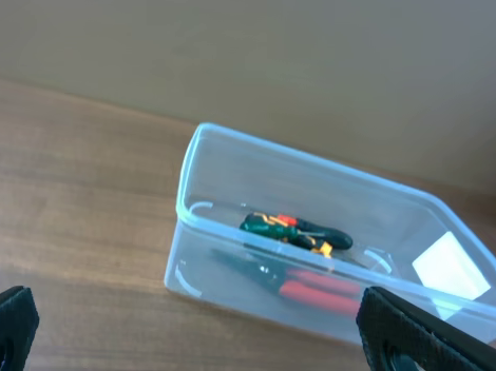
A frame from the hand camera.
- Need to know: does aligning with the container at (418, 255) require a leftward move of the jaws? Write 1 for yes and 0 for no.
= 0
- How far does the arm still need to advance before the fingertips are even with the container at (418, 255) (inches)? Digits only.
= 10.3
